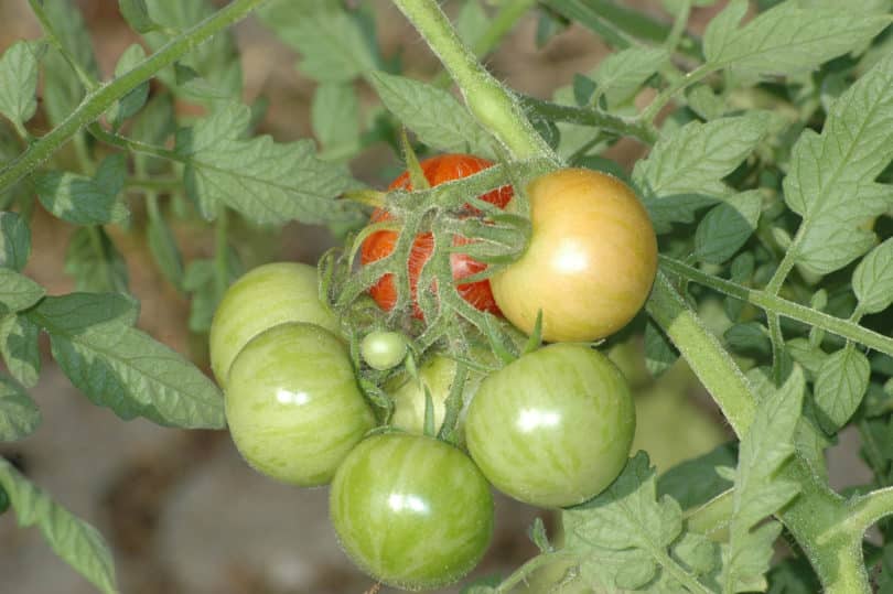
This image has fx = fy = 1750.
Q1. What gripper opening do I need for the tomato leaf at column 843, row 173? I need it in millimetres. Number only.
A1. 32

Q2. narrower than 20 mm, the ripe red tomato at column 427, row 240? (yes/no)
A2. no

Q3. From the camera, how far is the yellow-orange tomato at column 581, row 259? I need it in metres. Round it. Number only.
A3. 0.48

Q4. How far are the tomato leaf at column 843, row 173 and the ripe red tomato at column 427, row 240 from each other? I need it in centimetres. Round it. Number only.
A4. 13

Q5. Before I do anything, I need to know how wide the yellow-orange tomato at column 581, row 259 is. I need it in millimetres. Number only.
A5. 49

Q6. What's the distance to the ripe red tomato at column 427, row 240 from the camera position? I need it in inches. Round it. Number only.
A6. 21

